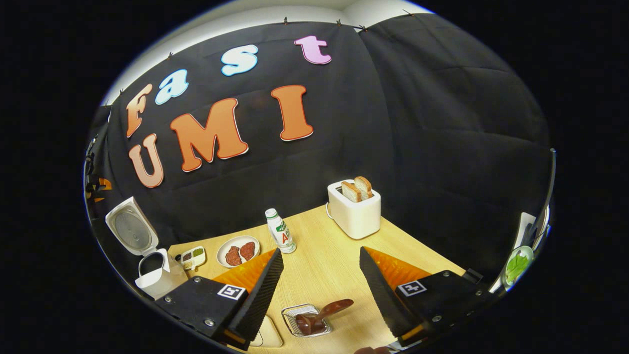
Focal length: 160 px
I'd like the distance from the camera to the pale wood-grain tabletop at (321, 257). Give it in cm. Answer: From the viewpoint of this photo, the pale wood-grain tabletop at (321, 257) is 46.1 centimetres away.
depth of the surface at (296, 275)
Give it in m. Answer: From the viewpoint of this photo, the surface at (296, 275) is 0.401 metres away.
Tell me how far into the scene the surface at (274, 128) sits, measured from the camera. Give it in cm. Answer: Along the camera's viewing axis, the surface at (274, 128) is 67.7 centimetres out.
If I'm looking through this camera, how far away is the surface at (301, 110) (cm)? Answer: The range from the camera to the surface at (301, 110) is 68.5 centimetres.
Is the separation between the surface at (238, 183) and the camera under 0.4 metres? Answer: no
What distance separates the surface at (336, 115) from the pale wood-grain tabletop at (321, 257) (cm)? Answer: The estimated distance from the pale wood-grain tabletop at (321, 257) to the surface at (336, 115) is 70.4 centimetres.
